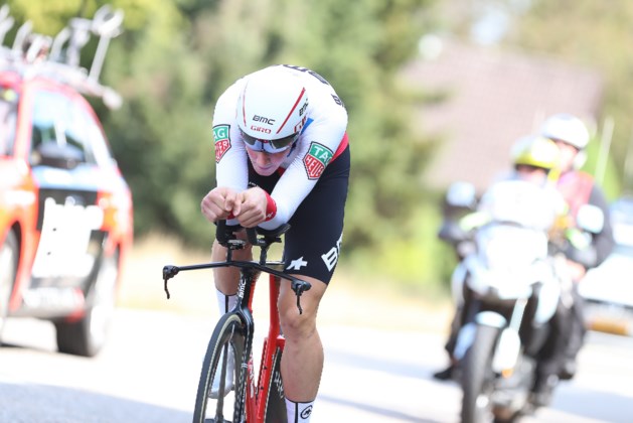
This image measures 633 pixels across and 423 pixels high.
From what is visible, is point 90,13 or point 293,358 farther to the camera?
point 90,13

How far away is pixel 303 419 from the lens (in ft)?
43.2

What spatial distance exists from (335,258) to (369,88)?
55.9 meters

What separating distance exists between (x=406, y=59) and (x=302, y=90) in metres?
62.7

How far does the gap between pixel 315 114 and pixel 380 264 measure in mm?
62904

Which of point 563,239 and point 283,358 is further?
point 563,239

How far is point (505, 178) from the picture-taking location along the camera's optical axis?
20875 mm

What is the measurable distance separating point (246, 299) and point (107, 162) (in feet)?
34.8

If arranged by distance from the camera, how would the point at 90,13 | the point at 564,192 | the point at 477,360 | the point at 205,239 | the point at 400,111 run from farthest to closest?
the point at 400,111 > the point at 205,239 > the point at 90,13 > the point at 564,192 > the point at 477,360

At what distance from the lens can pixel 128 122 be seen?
2331 inches

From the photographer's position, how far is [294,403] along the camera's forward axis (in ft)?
42.9

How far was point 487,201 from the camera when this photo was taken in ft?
65.9

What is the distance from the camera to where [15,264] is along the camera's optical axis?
19750 mm

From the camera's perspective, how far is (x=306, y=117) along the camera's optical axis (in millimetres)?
12547

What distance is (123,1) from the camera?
137 feet

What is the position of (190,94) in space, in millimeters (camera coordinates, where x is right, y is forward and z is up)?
(-2238, 58906, 2085)

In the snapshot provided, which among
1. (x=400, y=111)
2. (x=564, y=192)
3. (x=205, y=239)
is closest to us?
(x=564, y=192)

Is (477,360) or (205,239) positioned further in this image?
(205,239)

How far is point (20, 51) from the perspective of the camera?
862 inches

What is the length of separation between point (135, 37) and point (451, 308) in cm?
868

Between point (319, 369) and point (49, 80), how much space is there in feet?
29.8

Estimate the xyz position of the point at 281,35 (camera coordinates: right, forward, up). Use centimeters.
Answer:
(-65, 6081, 322)

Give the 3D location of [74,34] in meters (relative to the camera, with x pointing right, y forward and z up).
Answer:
(-1.78, 24.34, 1.30)
